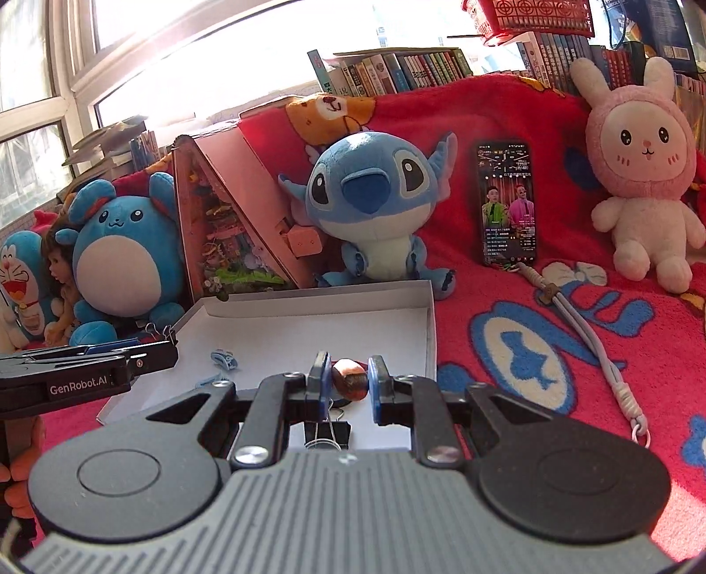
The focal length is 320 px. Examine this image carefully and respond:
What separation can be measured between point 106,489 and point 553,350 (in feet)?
0.997

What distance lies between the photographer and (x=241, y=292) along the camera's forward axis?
1.354ft

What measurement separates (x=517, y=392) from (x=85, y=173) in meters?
0.715

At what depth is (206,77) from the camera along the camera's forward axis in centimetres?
58.3

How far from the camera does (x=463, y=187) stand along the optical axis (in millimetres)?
398

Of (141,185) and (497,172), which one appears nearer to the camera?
(497,172)

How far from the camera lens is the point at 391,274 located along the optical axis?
35.8 centimetres

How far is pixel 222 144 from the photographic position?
1.150 feet

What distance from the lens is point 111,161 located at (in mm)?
430

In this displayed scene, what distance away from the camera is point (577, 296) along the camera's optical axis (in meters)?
0.289

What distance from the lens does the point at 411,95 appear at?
392 mm

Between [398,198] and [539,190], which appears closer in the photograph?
[398,198]

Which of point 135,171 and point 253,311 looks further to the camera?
point 135,171

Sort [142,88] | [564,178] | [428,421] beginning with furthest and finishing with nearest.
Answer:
[142,88]
[564,178]
[428,421]

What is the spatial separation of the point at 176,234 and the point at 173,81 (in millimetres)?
480

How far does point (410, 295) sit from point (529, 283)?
0.478 ft

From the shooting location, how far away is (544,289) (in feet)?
1.026

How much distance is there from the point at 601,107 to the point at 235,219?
489 mm

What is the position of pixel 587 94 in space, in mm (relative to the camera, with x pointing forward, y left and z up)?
(307, -328, 255)

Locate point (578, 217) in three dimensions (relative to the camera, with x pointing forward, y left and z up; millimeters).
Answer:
(362, -311, 85)

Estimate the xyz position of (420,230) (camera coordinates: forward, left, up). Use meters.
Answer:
(0.430, -0.096, 0.067)

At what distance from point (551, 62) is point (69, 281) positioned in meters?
0.841

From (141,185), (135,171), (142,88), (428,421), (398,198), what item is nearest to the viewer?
(428,421)
